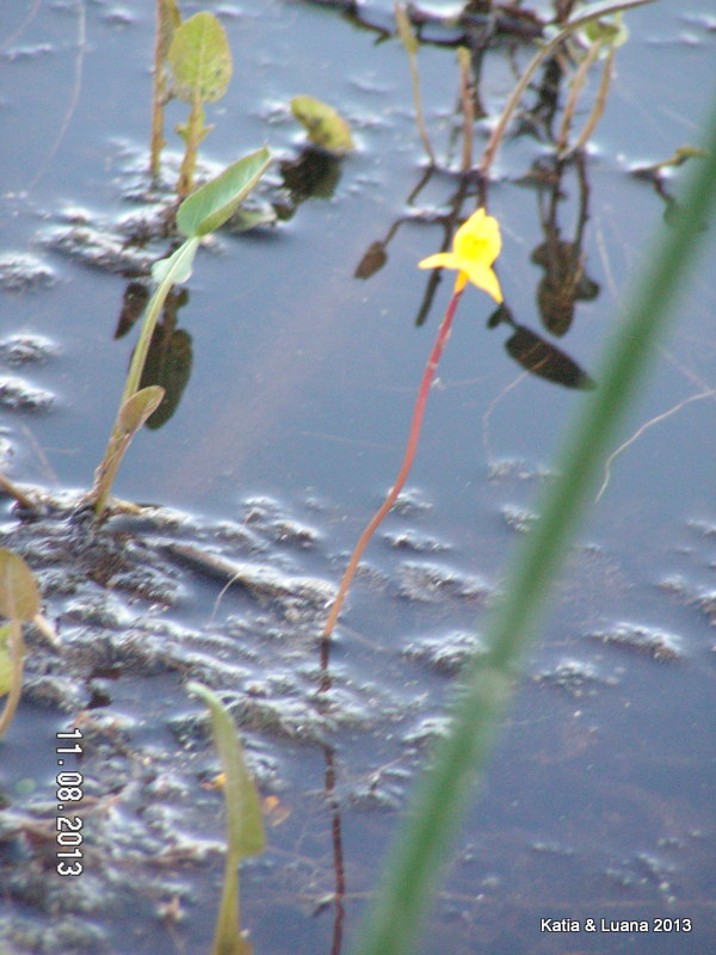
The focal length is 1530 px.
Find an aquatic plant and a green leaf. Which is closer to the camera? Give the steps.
Aquatic plant: at (483, 277), depth ~ 42.6 cm
Green leaf: at (234, 781), depth ~ 37.4 cm
Depths: 37.4 < 42.6
Closer to the camera: green leaf
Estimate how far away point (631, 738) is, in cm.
47.8
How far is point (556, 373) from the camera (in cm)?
61.0
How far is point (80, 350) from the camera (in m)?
0.583
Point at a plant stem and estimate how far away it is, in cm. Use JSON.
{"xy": [405, 462], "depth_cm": 45.4}
